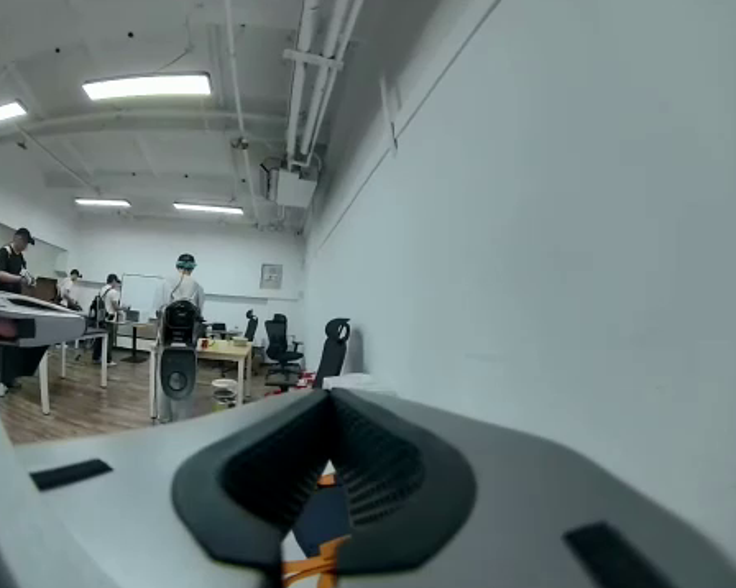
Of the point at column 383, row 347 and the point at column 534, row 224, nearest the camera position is the point at column 534, row 224.
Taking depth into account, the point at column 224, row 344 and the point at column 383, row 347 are 2.1 m apart.
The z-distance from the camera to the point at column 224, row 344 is 2.5 m.
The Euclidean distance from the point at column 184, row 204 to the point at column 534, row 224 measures 4.5 m.
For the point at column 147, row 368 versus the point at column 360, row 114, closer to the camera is the point at column 360, row 114.
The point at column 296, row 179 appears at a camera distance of 2.8 m.
